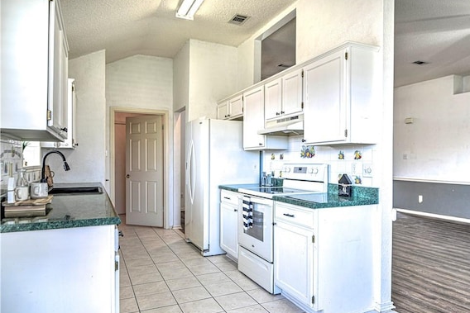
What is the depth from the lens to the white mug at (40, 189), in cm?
213.9
